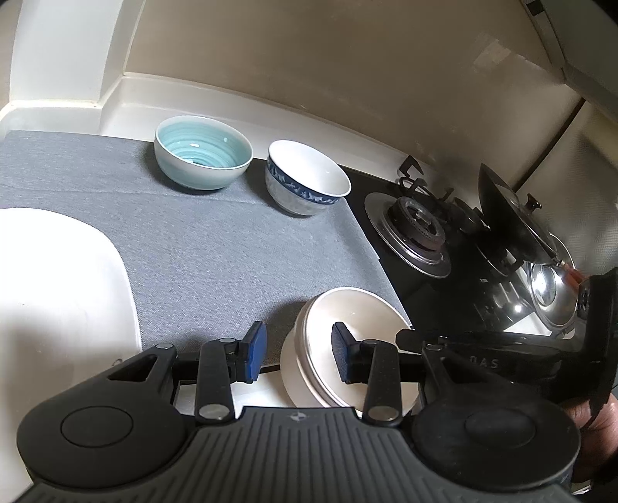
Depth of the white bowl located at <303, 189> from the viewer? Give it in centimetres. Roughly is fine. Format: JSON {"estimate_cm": 32}
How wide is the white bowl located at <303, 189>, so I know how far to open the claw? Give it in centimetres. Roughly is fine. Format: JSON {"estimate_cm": 10}
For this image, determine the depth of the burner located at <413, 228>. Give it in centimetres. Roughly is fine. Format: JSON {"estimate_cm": 45}
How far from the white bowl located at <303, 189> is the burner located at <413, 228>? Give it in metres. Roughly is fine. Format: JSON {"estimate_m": 0.22}
